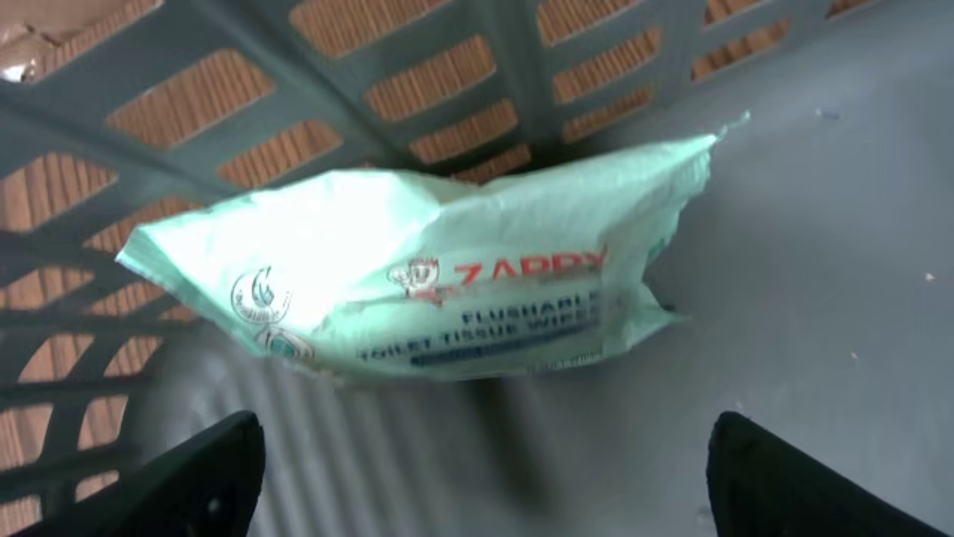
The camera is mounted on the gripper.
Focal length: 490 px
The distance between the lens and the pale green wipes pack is 10.9cm.
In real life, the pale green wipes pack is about 11.3cm long.
